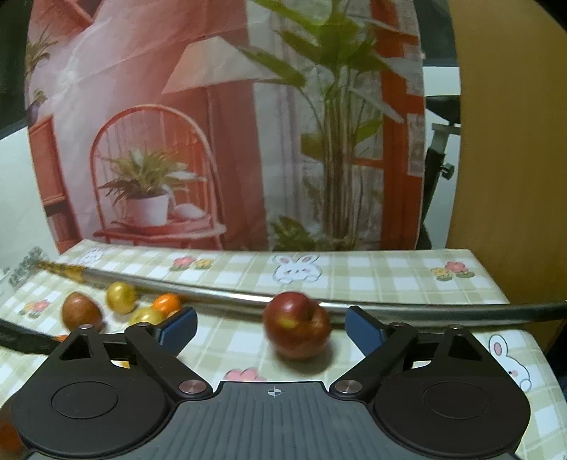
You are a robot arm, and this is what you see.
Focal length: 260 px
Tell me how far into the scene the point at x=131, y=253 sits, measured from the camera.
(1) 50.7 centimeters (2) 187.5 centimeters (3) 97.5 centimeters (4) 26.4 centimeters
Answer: 1
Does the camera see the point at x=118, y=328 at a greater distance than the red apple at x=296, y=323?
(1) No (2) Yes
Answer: 2
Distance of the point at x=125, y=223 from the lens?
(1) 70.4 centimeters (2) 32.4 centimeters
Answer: 1
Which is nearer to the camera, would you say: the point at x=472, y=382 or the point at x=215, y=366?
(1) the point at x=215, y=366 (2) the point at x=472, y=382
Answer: 2
